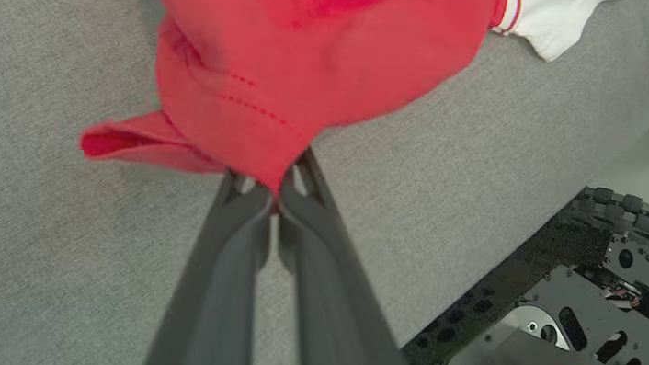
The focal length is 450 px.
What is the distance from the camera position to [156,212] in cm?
24.7

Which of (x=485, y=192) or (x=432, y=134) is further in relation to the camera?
(x=485, y=192)

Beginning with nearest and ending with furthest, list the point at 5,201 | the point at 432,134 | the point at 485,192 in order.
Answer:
1. the point at 5,201
2. the point at 432,134
3. the point at 485,192

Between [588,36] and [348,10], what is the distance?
8.62 inches

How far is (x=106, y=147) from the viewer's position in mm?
205

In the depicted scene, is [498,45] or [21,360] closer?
[21,360]

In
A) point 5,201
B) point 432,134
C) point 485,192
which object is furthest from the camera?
point 485,192

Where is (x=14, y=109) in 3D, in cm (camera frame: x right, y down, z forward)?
(-16.5, -3.7, 21.5)

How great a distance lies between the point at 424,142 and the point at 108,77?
20.2 cm

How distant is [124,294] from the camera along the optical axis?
0.808 ft

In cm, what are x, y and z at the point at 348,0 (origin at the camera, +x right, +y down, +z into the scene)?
(1.4, -10.3, 24.8)

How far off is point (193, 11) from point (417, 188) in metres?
0.184

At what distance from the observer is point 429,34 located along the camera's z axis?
263mm

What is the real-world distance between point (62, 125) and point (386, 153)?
0.639 ft

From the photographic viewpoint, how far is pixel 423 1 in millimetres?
270

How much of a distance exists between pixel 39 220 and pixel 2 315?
0.175 ft

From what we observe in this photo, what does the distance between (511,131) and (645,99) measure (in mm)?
157

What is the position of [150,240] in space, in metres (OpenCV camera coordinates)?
(-0.098, 0.033, 0.248)

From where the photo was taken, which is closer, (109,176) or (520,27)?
(109,176)

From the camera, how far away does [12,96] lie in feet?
0.702

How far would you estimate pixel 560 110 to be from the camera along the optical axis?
355mm

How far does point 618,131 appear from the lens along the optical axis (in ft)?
1.301

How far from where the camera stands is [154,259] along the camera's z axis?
0.820 feet
